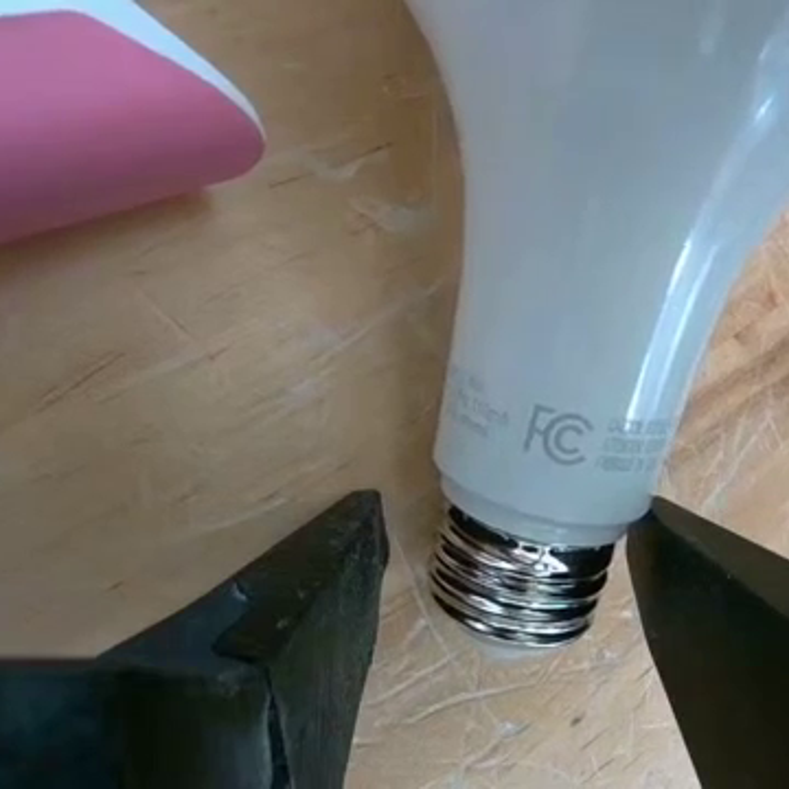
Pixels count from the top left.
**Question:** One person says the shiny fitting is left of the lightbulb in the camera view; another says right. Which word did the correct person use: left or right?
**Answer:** left

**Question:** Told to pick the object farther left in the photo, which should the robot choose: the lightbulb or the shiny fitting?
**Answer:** the shiny fitting

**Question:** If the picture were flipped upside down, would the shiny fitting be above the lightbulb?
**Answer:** yes

